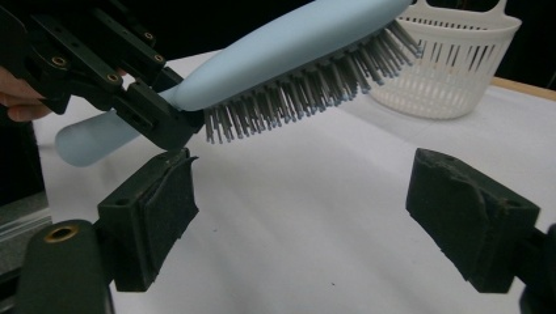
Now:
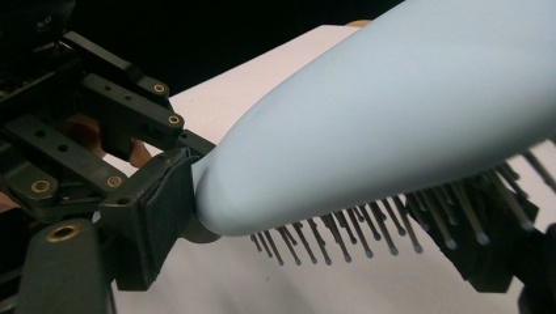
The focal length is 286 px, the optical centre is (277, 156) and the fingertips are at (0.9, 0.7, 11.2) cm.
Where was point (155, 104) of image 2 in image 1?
[145, 44]
